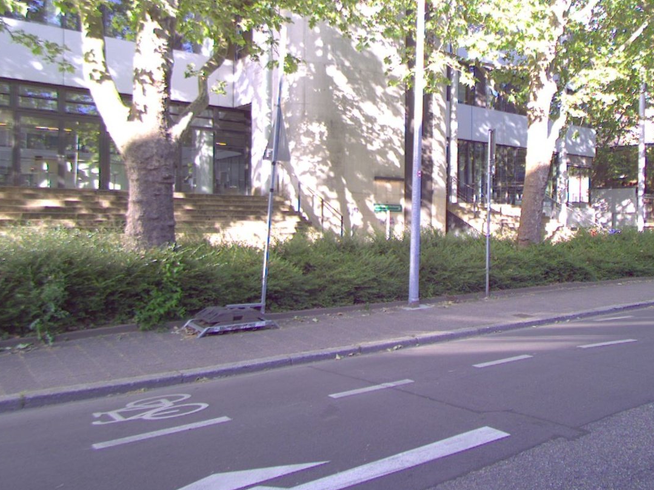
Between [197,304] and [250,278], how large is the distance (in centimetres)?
90

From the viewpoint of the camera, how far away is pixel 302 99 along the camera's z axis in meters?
19.1

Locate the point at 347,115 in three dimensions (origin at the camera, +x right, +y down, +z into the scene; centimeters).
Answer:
(68, -404, 1942)

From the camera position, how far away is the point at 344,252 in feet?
37.7

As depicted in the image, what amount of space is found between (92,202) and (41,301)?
28.4 feet

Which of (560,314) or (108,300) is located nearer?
(108,300)

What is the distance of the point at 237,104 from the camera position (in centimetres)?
2226

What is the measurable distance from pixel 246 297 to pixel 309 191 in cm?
1036

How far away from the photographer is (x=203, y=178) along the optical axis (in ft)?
75.9

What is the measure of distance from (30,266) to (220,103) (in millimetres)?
15647

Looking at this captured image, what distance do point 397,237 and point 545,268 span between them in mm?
3323

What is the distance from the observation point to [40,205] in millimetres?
14722

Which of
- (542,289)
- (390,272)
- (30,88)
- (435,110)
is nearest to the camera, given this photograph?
(390,272)

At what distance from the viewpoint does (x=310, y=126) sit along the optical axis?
19148 mm

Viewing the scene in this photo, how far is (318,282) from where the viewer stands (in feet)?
32.7

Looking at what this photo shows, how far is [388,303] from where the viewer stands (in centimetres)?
1037

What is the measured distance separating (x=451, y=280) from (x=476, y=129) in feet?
65.1

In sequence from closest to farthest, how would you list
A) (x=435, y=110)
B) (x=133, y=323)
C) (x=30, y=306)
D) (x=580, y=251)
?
(x=30, y=306)
(x=133, y=323)
(x=580, y=251)
(x=435, y=110)

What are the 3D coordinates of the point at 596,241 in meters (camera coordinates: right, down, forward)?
(7.32, -0.06, 15.62)

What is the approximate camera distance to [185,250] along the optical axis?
9.25 metres

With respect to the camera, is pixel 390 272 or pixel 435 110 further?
pixel 435 110

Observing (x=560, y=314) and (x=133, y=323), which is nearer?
(x=133, y=323)

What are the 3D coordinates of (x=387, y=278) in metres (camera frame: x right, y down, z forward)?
(1.09, 0.57, 10.68)
